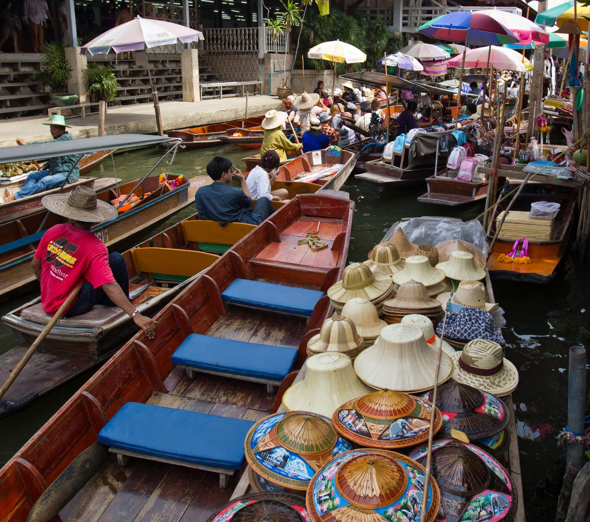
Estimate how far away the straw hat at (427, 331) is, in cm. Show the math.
Opposite edges: (408, 314), (455, 351)
True size: about 37.8 cm
Size in pixels = sqrt((455 - 408)^2 + (351 - 314)^2) = 60 px
Focal length: about 520 px
Depth = focal length * true size / size in pixels = 520 * 37.8 / 60 = 327.6 cm
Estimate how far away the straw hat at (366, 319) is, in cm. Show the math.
Opposite edges: (345, 302), (375, 341)
True size: about 31.4 cm
Size in pixels = sqrt((375 - 345)^2 + (341 - 302)^2) = 49 px
Depth = focal length * true size / size in pixels = 520 * 31.4 / 49 = 333.2 cm
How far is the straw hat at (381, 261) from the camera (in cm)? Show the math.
Opposite edges: (376, 245), (402, 269)
True size: about 30.7 cm
Size in pixels = sqrt((402 - 376)^2 + (269 - 245)^2) = 35 px
Depth = focal length * true size / size in pixels = 520 * 30.7 / 35 = 456.1 cm
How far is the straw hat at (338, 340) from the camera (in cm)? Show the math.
Opposite edges: (307, 344), (364, 344)
True size: about 33.9 cm
Size in pixels = 364 - 307 = 57 px
Depth = focal length * true size / size in pixels = 520 * 33.9 / 57 = 309.3 cm
